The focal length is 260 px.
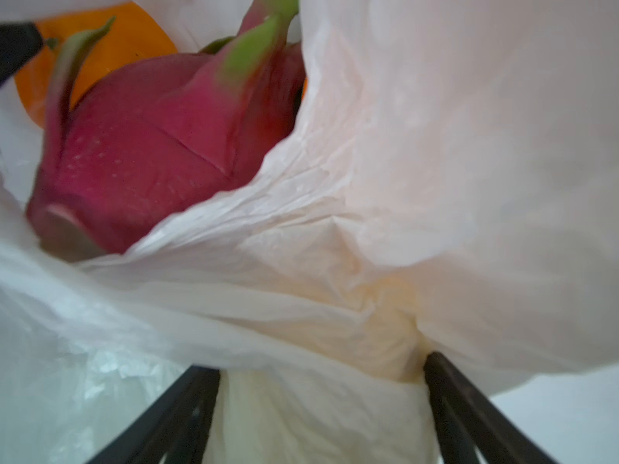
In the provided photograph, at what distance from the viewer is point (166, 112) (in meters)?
0.08

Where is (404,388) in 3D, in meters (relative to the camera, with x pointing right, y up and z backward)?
(0.033, -0.051, -0.091)

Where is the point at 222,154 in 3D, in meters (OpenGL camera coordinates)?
(-0.027, 0.023, -0.081)

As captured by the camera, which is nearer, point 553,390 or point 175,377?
point 175,377

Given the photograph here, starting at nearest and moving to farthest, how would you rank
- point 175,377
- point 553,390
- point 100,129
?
point 100,129 < point 175,377 < point 553,390

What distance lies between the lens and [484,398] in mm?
70

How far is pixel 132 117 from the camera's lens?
0.266ft

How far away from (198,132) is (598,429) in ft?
0.74

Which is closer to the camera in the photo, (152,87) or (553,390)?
(152,87)

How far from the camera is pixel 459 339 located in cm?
10.1

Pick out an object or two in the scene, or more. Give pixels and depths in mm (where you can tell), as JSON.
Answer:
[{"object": "dragon fruit", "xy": [149, 148], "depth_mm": 81}, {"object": "orange", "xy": [118, 48]}]

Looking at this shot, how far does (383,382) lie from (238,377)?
5.0 centimetres

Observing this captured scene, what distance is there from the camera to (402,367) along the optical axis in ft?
0.31

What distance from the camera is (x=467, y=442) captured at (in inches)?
3.02

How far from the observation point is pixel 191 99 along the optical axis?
8.1 centimetres

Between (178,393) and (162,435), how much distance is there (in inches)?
0.40

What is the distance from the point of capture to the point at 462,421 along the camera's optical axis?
0.07 meters

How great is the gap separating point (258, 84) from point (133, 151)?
43 mm
